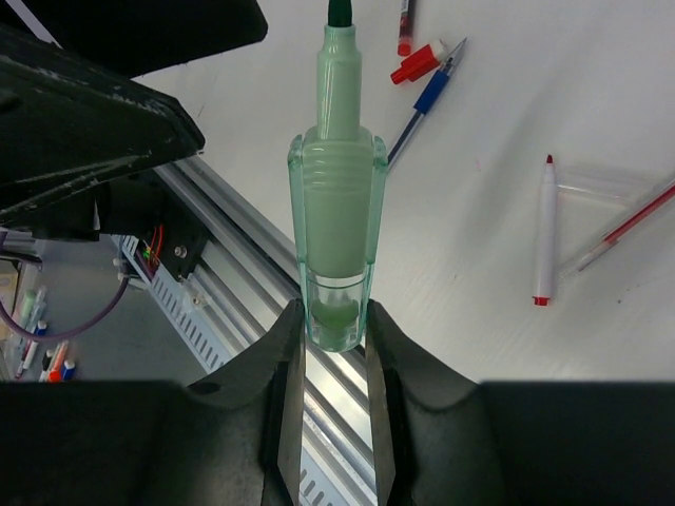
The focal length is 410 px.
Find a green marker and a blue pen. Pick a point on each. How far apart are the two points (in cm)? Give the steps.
Green marker: at (339, 160), depth: about 10.7 cm
Blue pen: at (441, 76), depth: about 27.8 cm
Gap in the image plane: about 11.9 cm
Depth gap = 27.8 - 10.7 = 17.1 cm
Total distance = sqrt(gap in the image plane^2 + depth gap^2) = sqrt(11.9^2 + 17.1^2) = 20.8 cm
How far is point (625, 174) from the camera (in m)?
0.222
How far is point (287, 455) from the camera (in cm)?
8.1
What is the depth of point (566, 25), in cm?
24.1
